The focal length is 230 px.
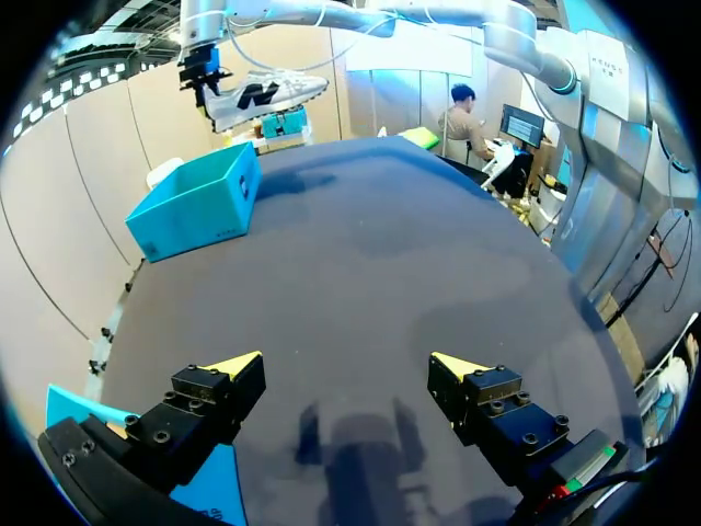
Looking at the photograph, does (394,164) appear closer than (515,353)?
No

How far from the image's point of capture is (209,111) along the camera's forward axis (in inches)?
14.49

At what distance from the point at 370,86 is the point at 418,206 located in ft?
6.135

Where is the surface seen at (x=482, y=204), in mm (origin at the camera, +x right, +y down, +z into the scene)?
(342, -164, 505)

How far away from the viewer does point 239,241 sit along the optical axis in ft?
1.502

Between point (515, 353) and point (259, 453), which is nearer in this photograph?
point (259, 453)

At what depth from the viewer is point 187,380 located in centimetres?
5.8

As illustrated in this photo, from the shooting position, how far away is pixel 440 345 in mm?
269

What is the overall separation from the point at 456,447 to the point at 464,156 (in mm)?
2048

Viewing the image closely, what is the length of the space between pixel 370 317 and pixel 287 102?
46.7 centimetres

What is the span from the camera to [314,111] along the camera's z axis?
6.273 feet

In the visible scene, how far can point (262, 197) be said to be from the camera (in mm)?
595

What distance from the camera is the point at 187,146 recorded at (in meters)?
1.834

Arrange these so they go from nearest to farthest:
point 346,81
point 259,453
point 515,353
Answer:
point 259,453, point 515,353, point 346,81

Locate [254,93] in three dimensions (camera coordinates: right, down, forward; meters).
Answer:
(-0.203, -0.379, 0.366)

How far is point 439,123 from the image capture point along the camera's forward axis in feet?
5.532

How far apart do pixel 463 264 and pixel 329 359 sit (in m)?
0.271

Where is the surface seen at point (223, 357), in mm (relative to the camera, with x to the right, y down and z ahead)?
(-173, 124, 272)

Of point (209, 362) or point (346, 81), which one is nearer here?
point (209, 362)

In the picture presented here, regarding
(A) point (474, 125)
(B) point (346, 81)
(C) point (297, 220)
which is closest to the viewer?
(C) point (297, 220)

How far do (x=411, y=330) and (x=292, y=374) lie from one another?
6.35 inches

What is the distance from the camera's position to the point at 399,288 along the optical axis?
1.121 ft

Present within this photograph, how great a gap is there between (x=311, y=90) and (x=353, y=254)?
1.253 ft
